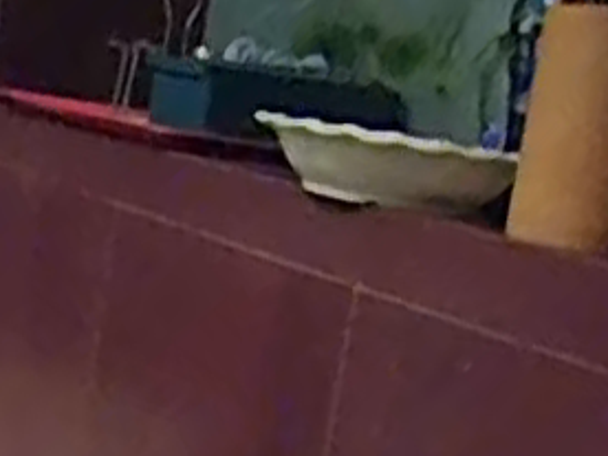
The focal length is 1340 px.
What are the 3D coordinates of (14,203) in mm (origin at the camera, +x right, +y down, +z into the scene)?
(-355, -31, 1630)

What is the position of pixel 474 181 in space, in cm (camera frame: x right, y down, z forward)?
(12.2, -3.3, 99.1)

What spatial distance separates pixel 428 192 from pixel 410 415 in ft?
0.577

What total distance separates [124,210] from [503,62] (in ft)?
1.333

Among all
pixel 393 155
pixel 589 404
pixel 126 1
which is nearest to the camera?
pixel 589 404

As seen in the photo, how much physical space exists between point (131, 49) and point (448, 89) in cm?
44.9

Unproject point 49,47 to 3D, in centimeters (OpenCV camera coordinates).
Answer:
(-32.9, -23.4, 173.0)

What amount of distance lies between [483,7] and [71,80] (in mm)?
647

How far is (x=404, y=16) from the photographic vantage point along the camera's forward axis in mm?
1478

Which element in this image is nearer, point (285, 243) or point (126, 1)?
point (285, 243)

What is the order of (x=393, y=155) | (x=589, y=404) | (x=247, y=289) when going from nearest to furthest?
1. (x=589, y=404)
2. (x=393, y=155)
3. (x=247, y=289)

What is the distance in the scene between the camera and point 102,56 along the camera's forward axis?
1.658 metres

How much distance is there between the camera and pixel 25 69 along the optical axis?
1.768 meters

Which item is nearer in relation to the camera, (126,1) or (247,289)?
(247,289)

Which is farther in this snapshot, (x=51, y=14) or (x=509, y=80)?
(x=51, y=14)

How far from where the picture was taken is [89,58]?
1.674 m

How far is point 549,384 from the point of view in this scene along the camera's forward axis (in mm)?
920

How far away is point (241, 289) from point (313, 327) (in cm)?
12.0

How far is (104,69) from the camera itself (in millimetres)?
1667

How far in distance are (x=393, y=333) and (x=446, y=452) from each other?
0.339 ft

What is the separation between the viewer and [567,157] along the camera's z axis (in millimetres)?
925

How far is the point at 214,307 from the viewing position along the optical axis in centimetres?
124.8

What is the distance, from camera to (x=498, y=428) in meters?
0.986
